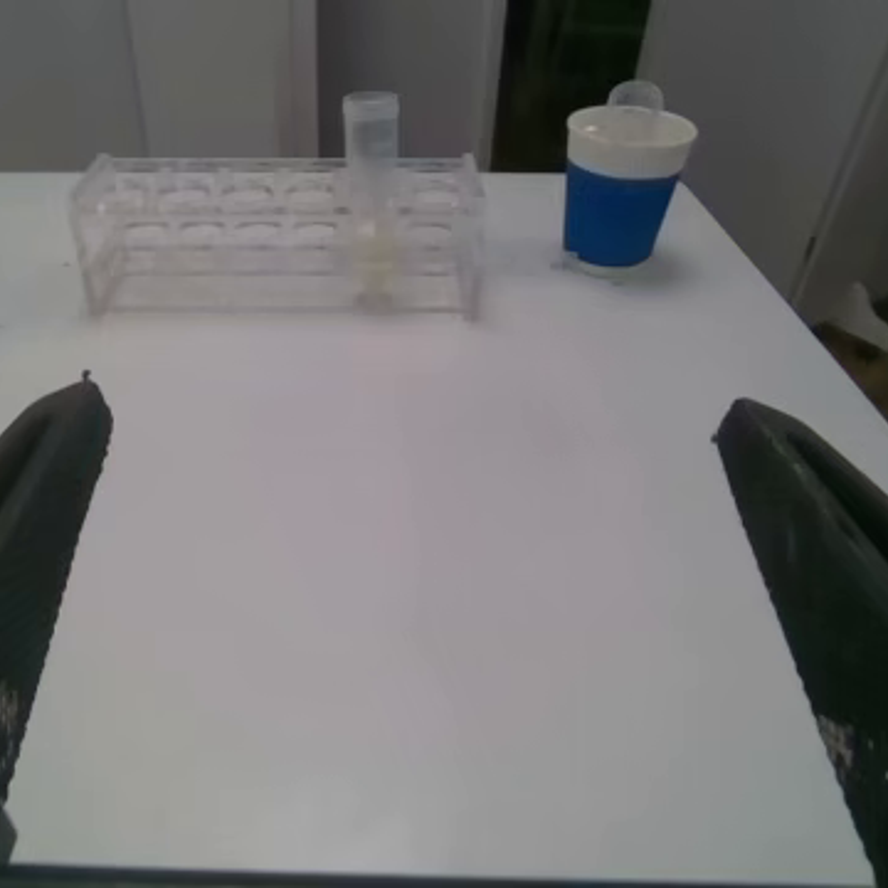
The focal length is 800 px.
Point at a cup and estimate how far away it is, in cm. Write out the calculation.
Pixel: (630, 139)
Endpoints: (579, 268), (648, 85)
Apparent span = sqrt((648 - 579)**2 + (268 - 85)**2) = 196 px
Physical span ~ 11.9 cm
Distance = focal length * physical span / apparent span = 800 * 11.9 / 196 = 48.6 cm
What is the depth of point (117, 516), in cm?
35.6
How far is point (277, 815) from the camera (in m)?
0.254
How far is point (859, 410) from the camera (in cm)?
41.0
